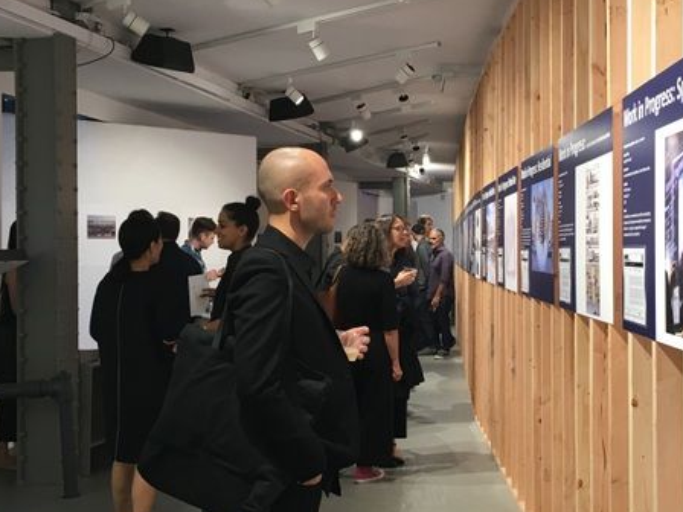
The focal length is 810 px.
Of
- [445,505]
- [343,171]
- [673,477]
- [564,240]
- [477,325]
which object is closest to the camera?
[673,477]

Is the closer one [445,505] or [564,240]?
[564,240]

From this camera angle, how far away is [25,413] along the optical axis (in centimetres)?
588

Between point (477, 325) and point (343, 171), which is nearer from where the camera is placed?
point (477, 325)

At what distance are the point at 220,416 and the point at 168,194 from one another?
20.3 feet

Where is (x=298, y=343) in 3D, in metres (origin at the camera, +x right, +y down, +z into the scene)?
(-0.12, 0.25, 2.38)

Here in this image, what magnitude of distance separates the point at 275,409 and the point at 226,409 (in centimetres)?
23

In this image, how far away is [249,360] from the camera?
2.25 metres

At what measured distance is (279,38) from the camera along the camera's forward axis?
666cm

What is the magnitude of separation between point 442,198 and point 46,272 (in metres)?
19.7

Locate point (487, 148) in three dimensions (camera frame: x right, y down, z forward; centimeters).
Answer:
(125, -92, 679)

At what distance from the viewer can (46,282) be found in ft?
19.2

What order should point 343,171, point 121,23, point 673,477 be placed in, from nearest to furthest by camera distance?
point 673,477 → point 121,23 → point 343,171

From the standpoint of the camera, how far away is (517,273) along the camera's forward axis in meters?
4.61

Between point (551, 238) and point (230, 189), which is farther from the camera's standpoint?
point (230, 189)

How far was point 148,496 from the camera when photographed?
4.10m

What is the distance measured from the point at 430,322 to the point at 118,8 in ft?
17.4

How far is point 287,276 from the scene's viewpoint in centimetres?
235

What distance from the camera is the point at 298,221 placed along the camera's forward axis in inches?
101

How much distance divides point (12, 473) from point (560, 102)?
15.6 ft

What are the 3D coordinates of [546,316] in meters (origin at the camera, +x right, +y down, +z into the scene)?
(1.04, 0.31, 3.98)

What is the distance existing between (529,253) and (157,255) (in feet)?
6.48

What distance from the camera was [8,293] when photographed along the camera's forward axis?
6145 millimetres
